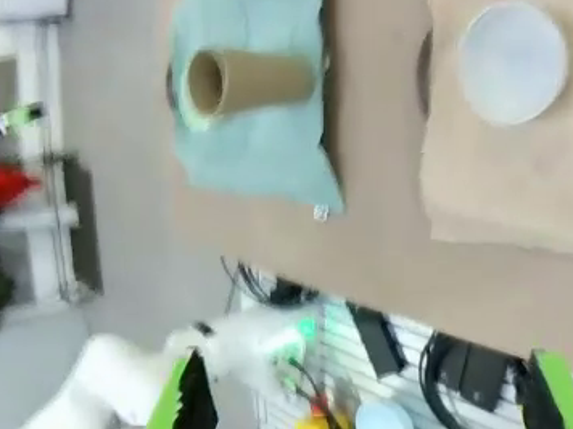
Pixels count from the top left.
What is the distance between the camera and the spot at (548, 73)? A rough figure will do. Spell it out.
forty-nine centimetres
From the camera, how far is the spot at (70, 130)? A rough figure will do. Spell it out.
four hundred fourteen centimetres
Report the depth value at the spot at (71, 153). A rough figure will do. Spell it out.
four hundred eighteen centimetres
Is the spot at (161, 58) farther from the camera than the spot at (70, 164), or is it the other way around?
the spot at (70, 164)
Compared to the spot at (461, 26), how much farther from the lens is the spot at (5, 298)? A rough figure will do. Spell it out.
three hundred thirty-eight centimetres
